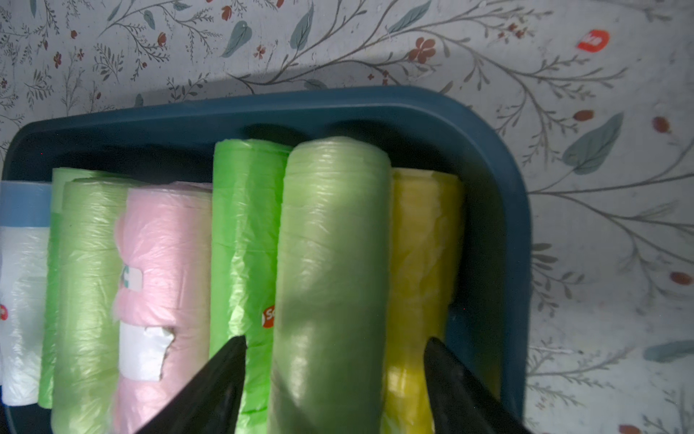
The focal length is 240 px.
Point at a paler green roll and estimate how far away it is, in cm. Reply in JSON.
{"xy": [331, 302], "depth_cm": 8.6}
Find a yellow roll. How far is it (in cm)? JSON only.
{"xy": [427, 193], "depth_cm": 11.1}
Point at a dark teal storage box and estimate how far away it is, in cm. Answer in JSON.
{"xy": [155, 143], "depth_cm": 17.5}
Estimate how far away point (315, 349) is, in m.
0.085
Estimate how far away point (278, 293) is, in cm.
9.6
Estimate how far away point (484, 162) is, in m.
0.084
